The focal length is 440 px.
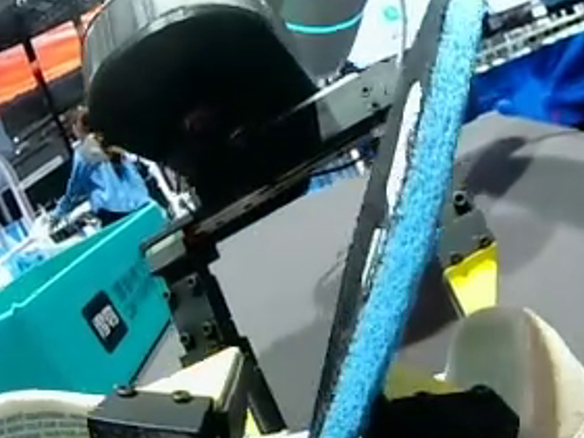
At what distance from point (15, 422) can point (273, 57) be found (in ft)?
0.43

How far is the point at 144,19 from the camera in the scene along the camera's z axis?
11.0cm

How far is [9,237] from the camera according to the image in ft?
17.07

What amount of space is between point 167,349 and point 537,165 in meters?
0.49

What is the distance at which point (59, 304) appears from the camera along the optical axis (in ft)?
1.26

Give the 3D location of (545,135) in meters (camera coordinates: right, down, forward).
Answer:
(0.363, -0.116, 0.549)

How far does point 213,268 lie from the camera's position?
723mm

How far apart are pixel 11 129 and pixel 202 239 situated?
280.93 inches

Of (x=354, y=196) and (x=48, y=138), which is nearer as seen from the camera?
(x=354, y=196)

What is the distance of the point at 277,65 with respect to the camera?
0.458 ft

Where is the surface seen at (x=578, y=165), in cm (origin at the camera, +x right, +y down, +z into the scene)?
(31.7, -5.6, 41.1)

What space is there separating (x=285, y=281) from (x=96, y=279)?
0.22 meters

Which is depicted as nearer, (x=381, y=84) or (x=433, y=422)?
(x=433, y=422)

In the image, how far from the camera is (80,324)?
1.314 feet

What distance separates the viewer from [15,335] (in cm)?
33.1

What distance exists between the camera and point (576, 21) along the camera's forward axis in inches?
78.46

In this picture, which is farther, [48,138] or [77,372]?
[48,138]
